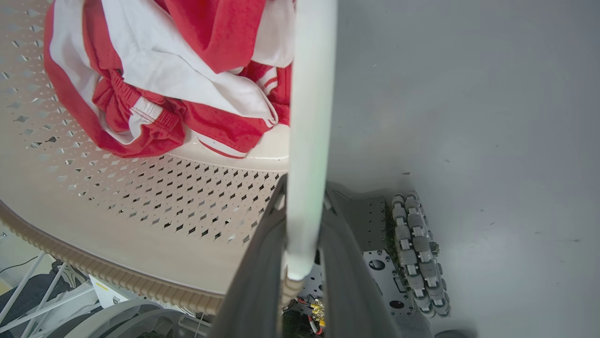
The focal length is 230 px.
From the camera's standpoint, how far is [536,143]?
20.8cm

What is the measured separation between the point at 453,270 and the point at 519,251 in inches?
3.02

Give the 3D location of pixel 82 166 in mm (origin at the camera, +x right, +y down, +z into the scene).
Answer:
(-231, 1, 243)

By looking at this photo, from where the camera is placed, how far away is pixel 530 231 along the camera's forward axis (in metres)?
0.246

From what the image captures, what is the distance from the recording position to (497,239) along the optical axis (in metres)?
0.263

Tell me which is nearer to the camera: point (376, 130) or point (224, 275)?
point (224, 275)

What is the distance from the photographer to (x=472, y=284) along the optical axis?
0.303 meters

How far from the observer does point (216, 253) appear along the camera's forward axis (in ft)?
0.632

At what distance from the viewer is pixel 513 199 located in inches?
9.34

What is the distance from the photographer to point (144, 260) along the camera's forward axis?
0.185 m

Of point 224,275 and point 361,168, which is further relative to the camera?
point 361,168

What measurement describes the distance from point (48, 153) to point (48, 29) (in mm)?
119

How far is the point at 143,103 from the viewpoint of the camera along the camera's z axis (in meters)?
0.228

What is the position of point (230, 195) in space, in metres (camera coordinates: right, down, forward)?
(-0.072, 0.031, 0.248)

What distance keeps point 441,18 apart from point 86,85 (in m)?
0.330

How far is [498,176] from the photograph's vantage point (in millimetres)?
232

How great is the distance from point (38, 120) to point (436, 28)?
1.277 ft

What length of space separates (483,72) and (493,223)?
0.170 meters

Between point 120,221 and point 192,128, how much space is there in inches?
4.53

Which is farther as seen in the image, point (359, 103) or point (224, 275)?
point (359, 103)

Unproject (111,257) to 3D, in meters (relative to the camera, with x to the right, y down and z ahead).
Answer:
(-0.151, 0.075, 0.183)
